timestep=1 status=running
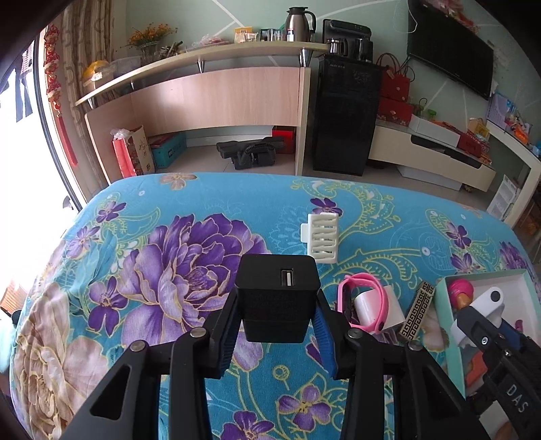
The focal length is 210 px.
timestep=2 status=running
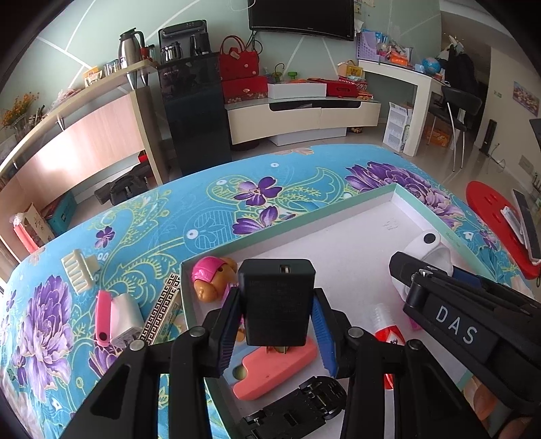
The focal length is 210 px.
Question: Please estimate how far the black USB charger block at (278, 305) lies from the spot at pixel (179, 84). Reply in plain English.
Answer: Measured point to point, the black USB charger block at (278, 305) and the spot at pixel (179, 84) are 113.6 centimetres apart.

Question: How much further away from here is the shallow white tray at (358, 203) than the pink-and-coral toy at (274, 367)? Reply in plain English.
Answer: The difference in camera distance, the shallow white tray at (358, 203) minus the pink-and-coral toy at (274, 367), is 11.5 centimetres.

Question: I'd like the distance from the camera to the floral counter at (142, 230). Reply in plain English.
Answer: Seen from the camera, the floral counter at (142, 230) lies at a depth of 24.5 centimetres.

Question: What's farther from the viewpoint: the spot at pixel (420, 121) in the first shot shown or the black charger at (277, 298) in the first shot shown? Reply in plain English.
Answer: From the camera's viewpoint, the farther of the spot at pixel (420, 121) in the first shot shown and the black charger at (277, 298) in the first shot shown is the spot at pixel (420, 121) in the first shot shown.

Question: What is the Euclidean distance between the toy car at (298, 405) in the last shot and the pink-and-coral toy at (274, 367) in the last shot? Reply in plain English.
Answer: The segment joining the toy car at (298, 405) in the last shot and the pink-and-coral toy at (274, 367) in the last shot has a length of 3.4 centimetres.

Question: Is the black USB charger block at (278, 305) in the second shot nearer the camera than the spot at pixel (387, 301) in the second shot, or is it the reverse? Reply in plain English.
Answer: Weighing the black USB charger block at (278, 305) in the second shot against the spot at pixel (387, 301) in the second shot for camera distance, the nearer is the black USB charger block at (278, 305) in the second shot.

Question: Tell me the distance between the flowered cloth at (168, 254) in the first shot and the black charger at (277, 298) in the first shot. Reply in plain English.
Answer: Between the flowered cloth at (168, 254) in the first shot and the black charger at (277, 298) in the first shot, the distance is 18.6 centimetres.

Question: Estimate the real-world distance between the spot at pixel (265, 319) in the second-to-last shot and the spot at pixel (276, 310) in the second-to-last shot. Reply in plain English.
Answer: The actual distance between the spot at pixel (265, 319) in the second-to-last shot and the spot at pixel (276, 310) in the second-to-last shot is close to 0.8 centimetres.

